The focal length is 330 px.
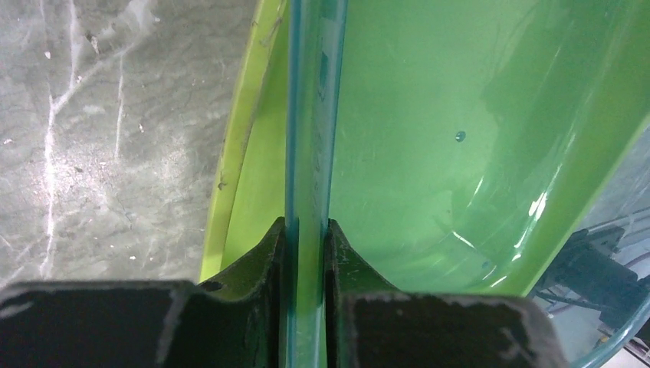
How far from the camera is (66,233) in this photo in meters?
0.193

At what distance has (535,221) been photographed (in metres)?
0.291

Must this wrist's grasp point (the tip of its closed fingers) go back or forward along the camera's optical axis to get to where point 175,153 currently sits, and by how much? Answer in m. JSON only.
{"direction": "forward", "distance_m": 0.048}

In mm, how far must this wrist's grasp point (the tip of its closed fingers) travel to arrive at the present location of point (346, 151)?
94

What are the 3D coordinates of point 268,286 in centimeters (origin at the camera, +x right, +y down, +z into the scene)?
(-1.2, 2.2, 7.4)

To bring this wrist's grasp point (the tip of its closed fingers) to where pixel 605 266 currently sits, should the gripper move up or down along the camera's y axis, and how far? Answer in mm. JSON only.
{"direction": "down", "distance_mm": 87}

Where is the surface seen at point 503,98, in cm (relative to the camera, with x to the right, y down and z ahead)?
(14.7, -7.1, 26.8)

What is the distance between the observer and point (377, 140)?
0.237 m

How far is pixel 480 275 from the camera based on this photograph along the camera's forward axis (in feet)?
1.029

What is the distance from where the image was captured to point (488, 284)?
310 millimetres

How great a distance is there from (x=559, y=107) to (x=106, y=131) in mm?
334

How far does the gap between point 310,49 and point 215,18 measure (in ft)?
0.307

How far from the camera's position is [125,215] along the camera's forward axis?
7.95 inches

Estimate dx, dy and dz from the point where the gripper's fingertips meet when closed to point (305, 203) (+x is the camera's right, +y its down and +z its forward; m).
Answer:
(-0.001, -0.011, -0.028)

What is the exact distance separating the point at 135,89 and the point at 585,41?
0.323m

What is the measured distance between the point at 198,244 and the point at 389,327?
223 mm

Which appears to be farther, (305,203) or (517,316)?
(305,203)

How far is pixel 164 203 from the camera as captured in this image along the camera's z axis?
0.208m

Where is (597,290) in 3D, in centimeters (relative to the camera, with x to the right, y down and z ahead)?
(35.0, 13.4, 41.8)

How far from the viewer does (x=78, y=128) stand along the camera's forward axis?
0.172 m

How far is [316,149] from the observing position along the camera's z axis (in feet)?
0.395

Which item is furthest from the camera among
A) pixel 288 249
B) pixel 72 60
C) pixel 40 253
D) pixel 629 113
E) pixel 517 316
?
pixel 629 113

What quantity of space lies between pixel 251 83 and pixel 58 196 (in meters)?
0.125

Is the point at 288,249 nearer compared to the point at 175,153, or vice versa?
the point at 288,249

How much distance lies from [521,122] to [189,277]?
30.1 centimetres

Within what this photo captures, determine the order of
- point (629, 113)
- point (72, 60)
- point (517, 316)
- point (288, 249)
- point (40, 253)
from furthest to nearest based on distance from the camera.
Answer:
point (629, 113), point (40, 253), point (72, 60), point (288, 249), point (517, 316)

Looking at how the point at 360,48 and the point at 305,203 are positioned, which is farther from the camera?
the point at 360,48
